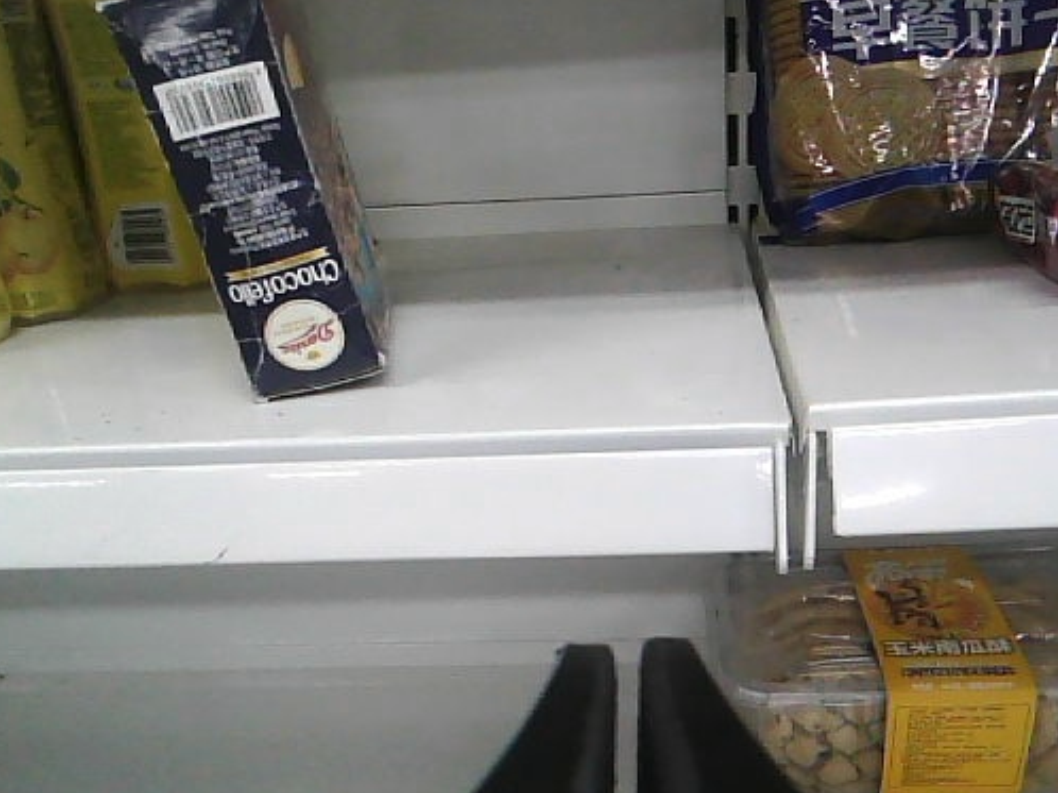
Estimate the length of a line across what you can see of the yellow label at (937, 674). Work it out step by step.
Actual size ≈ 7.1 cm
Endpoints: (887, 682), (1026, 662)
Size in the image = √((1026 - 887)² + (682 - 662)²) = 140 px
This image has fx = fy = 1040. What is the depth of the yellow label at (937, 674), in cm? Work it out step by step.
Depth = focal length × actual size / size in the image = 1040 × 7.1 / 140 = 52.7 cm
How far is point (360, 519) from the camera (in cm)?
29.4
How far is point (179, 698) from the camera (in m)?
0.723
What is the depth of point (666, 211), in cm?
60.9
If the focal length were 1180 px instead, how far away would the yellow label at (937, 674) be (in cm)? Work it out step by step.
Depth = focal length × actual size / size in the image = 1180 × 7.1 / 140 = 59.8 cm
